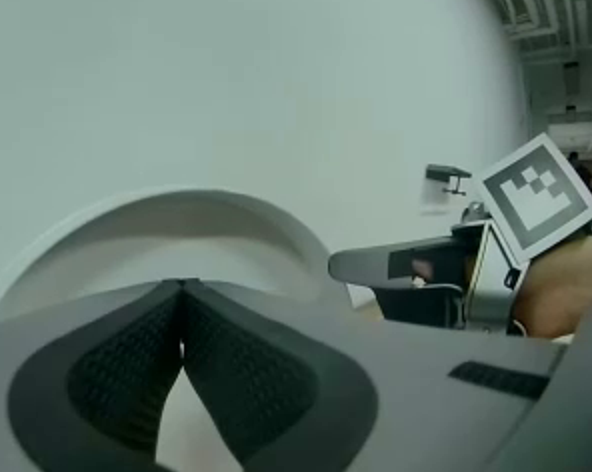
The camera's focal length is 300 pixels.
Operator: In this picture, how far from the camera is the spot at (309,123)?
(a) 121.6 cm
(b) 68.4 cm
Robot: b
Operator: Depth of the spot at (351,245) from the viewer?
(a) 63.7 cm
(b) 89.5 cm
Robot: b
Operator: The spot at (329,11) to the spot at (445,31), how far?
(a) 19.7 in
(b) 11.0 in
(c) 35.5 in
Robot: c
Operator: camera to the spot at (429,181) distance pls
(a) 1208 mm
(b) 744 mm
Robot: a
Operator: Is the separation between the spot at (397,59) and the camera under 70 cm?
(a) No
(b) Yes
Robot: a
